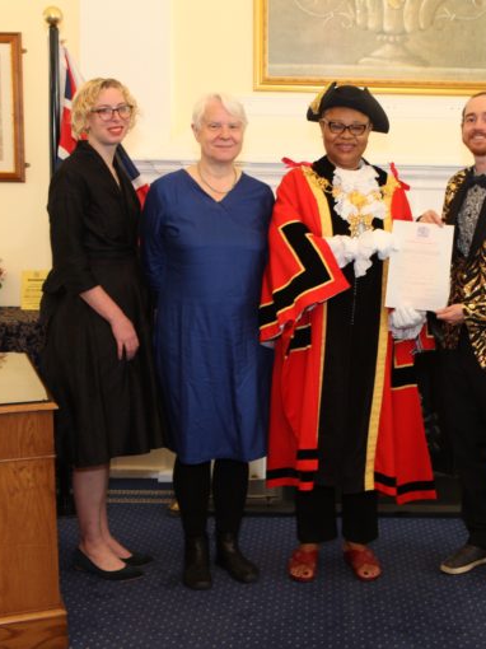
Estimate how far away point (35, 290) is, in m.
3.963
